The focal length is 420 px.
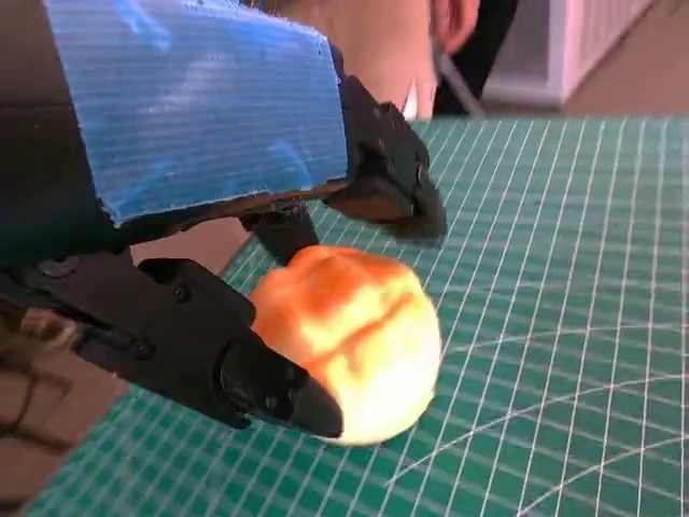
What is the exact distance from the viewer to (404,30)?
463 millimetres

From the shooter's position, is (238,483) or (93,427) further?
(93,427)

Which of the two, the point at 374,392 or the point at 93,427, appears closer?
the point at 374,392

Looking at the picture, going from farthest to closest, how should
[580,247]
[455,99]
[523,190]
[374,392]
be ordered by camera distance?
[455,99], [523,190], [580,247], [374,392]

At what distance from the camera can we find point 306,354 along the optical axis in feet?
0.440

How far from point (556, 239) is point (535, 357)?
63 mm

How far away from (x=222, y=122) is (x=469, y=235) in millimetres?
165

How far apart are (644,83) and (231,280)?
5.849ft

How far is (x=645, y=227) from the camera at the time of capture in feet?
0.598

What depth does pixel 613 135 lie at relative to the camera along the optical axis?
232 mm

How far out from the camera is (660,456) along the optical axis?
12.4cm

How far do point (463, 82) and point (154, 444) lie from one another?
133.9cm

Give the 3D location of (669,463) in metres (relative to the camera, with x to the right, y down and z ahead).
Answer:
(0.095, 0.059, 0.122)

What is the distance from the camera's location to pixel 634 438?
12.9 cm

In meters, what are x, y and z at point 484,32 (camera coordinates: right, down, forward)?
(0.393, -0.633, 1.160)

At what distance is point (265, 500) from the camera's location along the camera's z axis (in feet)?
0.485

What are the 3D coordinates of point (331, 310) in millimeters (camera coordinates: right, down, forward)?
(-4, 16, 140)

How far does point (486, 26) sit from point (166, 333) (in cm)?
132.2

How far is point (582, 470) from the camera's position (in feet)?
0.417

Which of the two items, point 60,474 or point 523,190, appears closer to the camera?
point 60,474

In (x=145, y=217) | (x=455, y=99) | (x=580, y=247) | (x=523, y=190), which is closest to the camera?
(x=145, y=217)

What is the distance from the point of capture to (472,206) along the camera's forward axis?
22.4 centimetres
